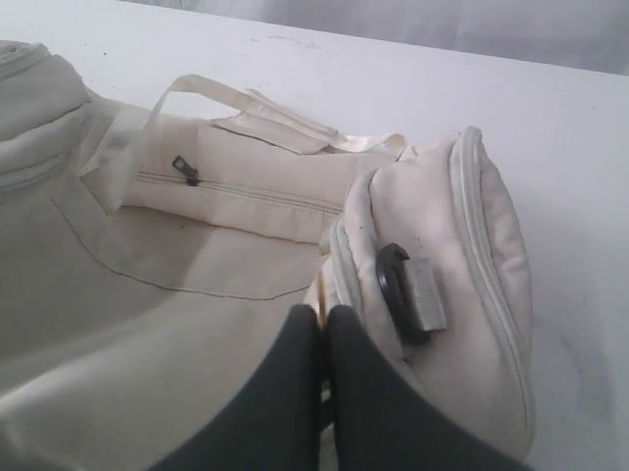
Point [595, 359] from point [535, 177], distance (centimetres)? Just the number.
19.4

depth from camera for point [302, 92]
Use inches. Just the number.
22.6

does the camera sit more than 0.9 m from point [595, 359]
No

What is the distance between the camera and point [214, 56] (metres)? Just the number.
0.614

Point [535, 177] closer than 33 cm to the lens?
No

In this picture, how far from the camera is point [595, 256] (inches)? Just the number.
17.3

